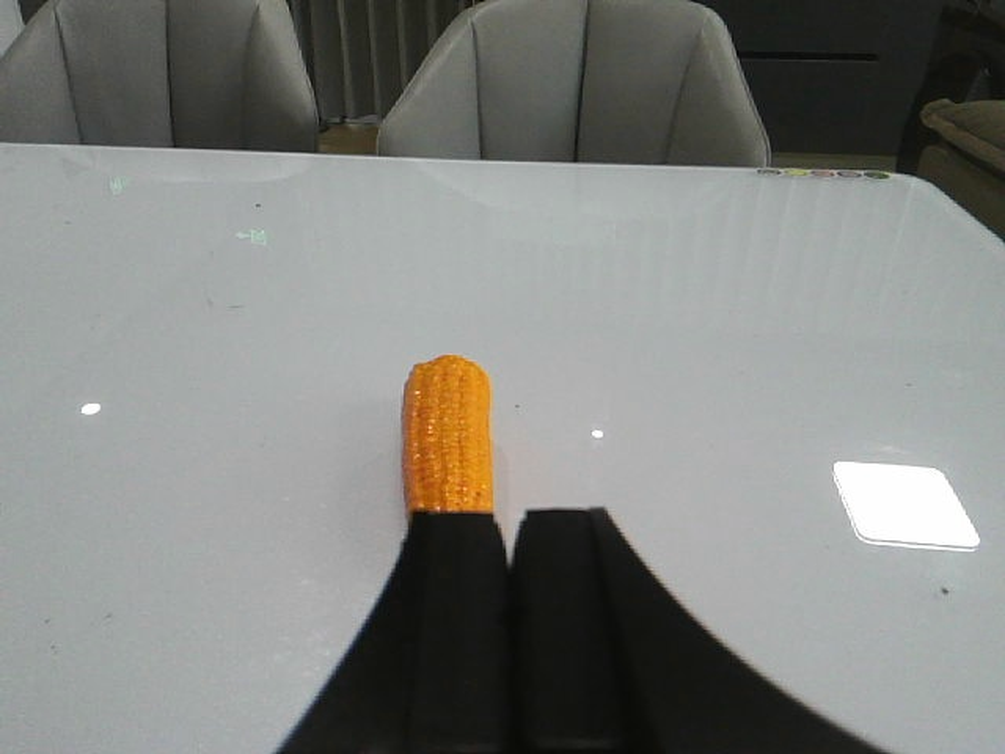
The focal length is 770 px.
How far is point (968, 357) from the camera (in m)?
0.50
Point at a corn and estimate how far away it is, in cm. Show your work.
Position in the image: (448, 435)
Endpoints: (402, 434), (492, 434)
Apparent size = 492 - 402 = 90 px
True size ≈ 4.2 cm
Depth = focal length · true size / apparent size = 770 · 4.2 / 90 = 35.9 cm
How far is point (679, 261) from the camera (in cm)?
63.3
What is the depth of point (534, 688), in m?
0.08
